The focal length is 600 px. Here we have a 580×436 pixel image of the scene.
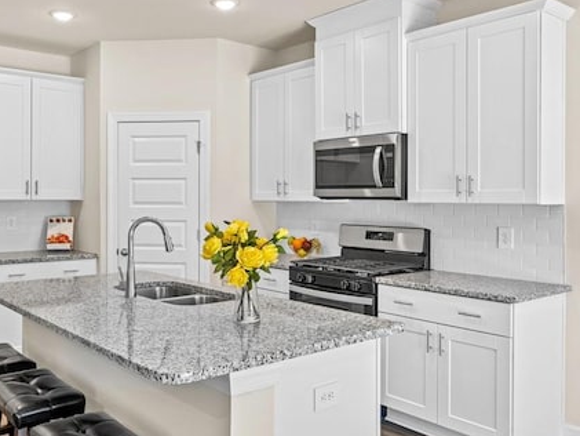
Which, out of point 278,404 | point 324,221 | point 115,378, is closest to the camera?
point 278,404

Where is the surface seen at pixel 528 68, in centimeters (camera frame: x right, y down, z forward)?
(125, -79, 323)

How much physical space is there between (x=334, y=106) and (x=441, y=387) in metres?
1.90

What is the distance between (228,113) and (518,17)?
2389 mm

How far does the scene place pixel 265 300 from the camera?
2744 mm

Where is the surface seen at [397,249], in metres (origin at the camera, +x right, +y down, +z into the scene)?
(0.73, 0.21, 4.18)

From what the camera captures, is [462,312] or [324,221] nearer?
[462,312]

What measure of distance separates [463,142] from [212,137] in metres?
2.11

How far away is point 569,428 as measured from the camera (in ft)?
11.4

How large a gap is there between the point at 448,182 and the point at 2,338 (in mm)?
3464

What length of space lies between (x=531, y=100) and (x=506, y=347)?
1278 millimetres

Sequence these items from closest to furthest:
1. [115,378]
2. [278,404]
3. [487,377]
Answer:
1. [278,404]
2. [115,378]
3. [487,377]

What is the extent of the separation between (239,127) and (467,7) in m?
2.01

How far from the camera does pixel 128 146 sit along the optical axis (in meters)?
4.86

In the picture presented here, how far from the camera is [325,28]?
4169mm

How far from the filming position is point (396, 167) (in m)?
3.75

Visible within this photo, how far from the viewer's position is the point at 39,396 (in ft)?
7.41

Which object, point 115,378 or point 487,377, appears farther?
point 487,377

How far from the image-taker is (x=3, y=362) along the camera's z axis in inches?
107

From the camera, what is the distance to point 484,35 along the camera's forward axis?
337 cm

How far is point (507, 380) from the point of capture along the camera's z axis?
3.11 meters

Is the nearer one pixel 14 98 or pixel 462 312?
pixel 462 312

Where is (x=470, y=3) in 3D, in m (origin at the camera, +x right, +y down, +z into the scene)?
(1.13, -1.36, 3.82)
